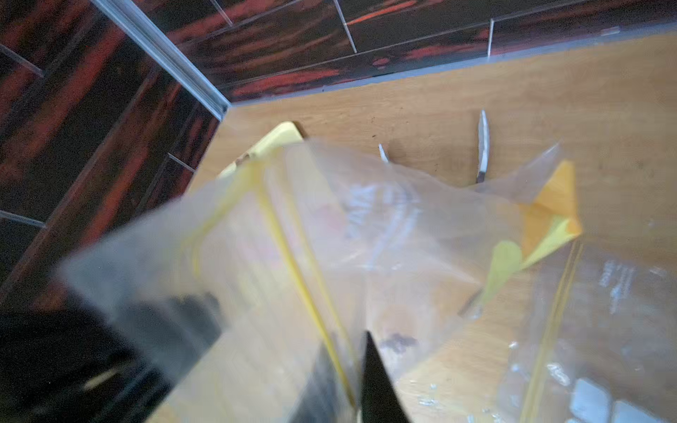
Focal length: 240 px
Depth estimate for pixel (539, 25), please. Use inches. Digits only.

13.5

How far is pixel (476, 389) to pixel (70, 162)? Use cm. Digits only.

73.6

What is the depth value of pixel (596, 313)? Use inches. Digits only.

8.5

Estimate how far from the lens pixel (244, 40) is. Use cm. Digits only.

49.2

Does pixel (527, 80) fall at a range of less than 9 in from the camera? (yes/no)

No

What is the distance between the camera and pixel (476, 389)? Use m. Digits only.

0.228

